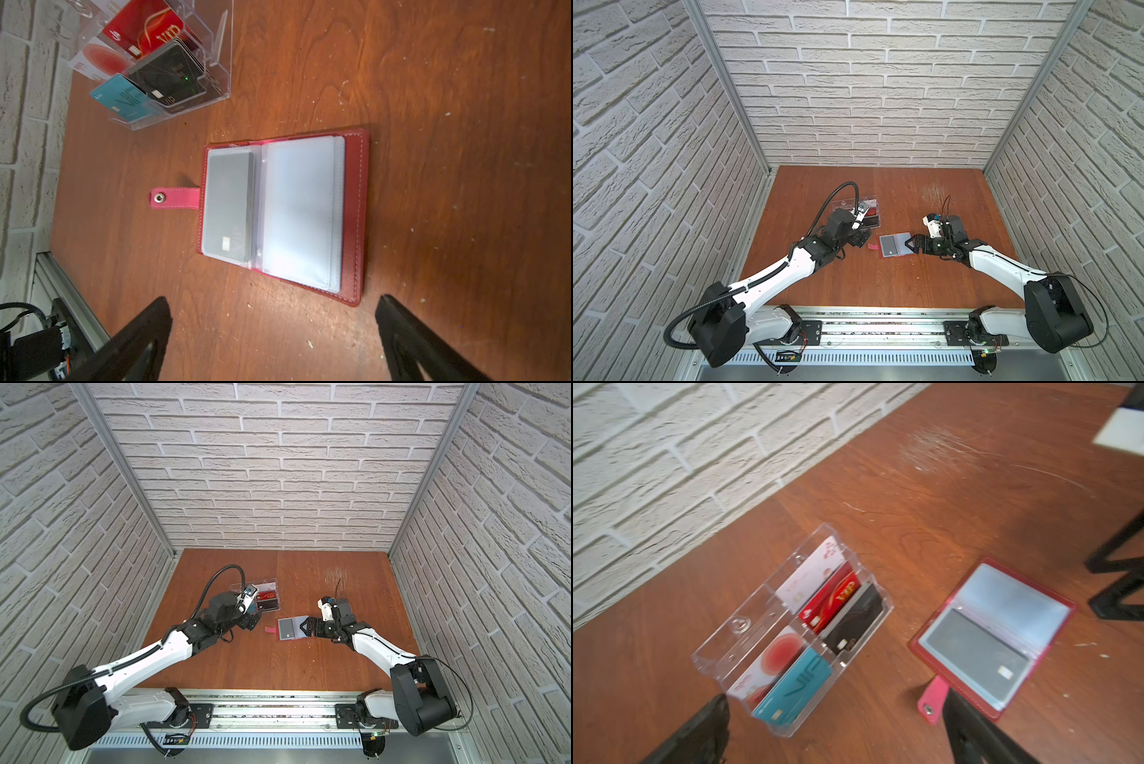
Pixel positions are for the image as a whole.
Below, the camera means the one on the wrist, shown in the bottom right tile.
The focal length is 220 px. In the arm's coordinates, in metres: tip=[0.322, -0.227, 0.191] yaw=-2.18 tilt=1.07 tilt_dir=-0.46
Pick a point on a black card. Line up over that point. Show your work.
Black card: at (854, 618)
Where the gripper would land: (878, 720)
Gap right in the picture: about -0.013 m
Gap up in the picture: about 0.098 m
Picture right, in the arm's axes = (cos(yaw), sin(yaw)) = (cos(-2.18), sin(-2.18)) = (-0.572, -0.820)
Picture up, in the arm's axes = (-sin(yaw), cos(yaw)) = (0.820, -0.572)
Move = gap right * picture right + gap up * picture up = -0.013 * (-0.572, -0.820) + 0.098 * (0.820, -0.572) = (0.088, -0.045) m
New position = tip + move = (0.322, -0.227) + (0.088, -0.045) = (0.410, -0.272) m
Length of the move = sqrt(0.088^2 + (-0.045)^2) = 0.099 m
Lined up before moving (within 0.02 m)? 0.099 >= 0.02, so no
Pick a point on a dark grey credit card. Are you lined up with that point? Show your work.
Dark grey credit card: at (974, 651)
Where the gripper would land: (878, 720)
Gap right in the picture: about 0.115 m
Gap up in the picture: about 0.059 m
Picture right, in the arm's axes = (cos(yaw), sin(yaw)) = (cos(-2.18), sin(-2.18)) = (-0.572, -0.820)
Picture up, in the arm's axes = (-sin(yaw), cos(yaw)) = (0.820, -0.572)
Move = gap right * picture right + gap up * picture up = 0.115 * (-0.572, -0.820) + 0.059 * (0.820, -0.572) = (-0.017, -0.128) m
New position = tip + move = (0.322, -0.227) + (-0.017, -0.128) = (0.305, -0.355) m
Length of the move = sqrt((-0.017)^2 + (-0.128)^2) = 0.129 m
Lined up (within 0.02 m)? 0.129 >= 0.02, so no
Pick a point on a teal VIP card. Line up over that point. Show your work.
Teal VIP card: at (797, 685)
Where the gripper would land: (878, 720)
Gap right in the picture: about -0.083 m
Gap up in the picture: about 0.033 m
Picture right, in the arm's axes = (cos(yaw), sin(yaw)) = (cos(-2.18), sin(-2.18)) = (-0.572, -0.820)
Picture up, in the arm's axes = (-sin(yaw), cos(yaw)) = (0.820, -0.572)
Move = gap right * picture right + gap up * picture up = -0.083 * (-0.572, -0.820) + 0.033 * (0.820, -0.572) = (0.075, 0.049) m
New position = tip + move = (0.322, -0.227) + (0.075, 0.049) = (0.397, -0.178) m
Length of the move = sqrt(0.075^2 + 0.049^2) = 0.090 m
Lined up before moving (within 0.02 m)? 0.090 >= 0.02, so no
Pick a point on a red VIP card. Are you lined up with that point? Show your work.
Red VIP card: at (832, 601)
Where the gripper would land: (878, 720)
Gap right in the picture: about -0.038 m
Gap up in the picture: about 0.116 m
Picture right, in the arm's axes = (cos(yaw), sin(yaw)) = (cos(-2.18), sin(-2.18)) = (-0.572, -0.820)
Picture up, in the arm's axes = (-sin(yaw), cos(yaw)) = (0.820, -0.572)
Move = gap right * picture right + gap up * picture up = -0.038 * (-0.572, -0.820) + 0.116 * (0.820, -0.572) = (0.117, -0.035) m
New position = tip + move = (0.322, -0.227) + (0.117, -0.035) = (0.439, -0.262) m
Length of the move = sqrt(0.117^2 + (-0.035)^2) = 0.122 m
Lined up (within 0.02 m)? 0.122 >= 0.02, so no
